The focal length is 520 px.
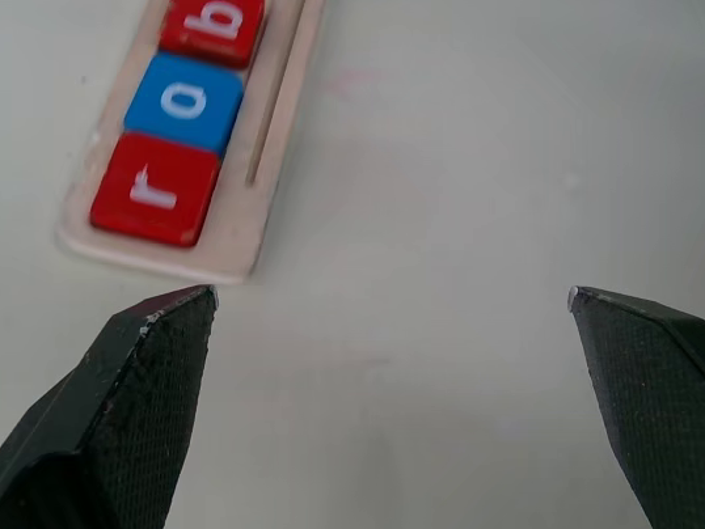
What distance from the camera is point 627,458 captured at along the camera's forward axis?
0.273 feet

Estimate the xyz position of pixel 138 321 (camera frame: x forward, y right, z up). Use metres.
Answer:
(0.073, -0.030, -0.008)

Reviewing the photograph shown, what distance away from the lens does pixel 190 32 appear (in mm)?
175

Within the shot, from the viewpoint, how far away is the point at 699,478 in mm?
67

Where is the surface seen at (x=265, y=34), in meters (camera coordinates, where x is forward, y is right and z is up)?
(0.191, -0.032, 0.085)

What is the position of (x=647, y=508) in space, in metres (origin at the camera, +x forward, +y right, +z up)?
(0.077, 0.045, -0.037)

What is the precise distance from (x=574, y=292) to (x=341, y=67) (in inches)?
5.16

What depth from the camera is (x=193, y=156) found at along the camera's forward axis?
161 mm

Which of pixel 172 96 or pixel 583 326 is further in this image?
pixel 172 96

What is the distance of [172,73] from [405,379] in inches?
4.90

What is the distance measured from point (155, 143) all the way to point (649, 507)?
0.154m

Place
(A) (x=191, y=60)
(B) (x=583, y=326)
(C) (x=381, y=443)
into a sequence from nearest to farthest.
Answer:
(B) (x=583, y=326) → (C) (x=381, y=443) → (A) (x=191, y=60)

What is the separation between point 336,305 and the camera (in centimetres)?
16.1

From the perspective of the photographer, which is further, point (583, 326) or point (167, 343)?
point (583, 326)

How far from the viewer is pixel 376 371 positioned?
6.12 inches

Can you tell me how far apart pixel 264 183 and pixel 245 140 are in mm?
17

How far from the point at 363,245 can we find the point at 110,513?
0.120m

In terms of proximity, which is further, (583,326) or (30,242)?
(30,242)

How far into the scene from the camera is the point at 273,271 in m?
0.162

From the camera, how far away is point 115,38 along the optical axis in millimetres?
185

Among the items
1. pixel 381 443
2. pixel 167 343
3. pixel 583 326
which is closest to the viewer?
pixel 167 343

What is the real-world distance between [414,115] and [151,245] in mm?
103

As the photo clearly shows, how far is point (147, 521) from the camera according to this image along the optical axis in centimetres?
6.9
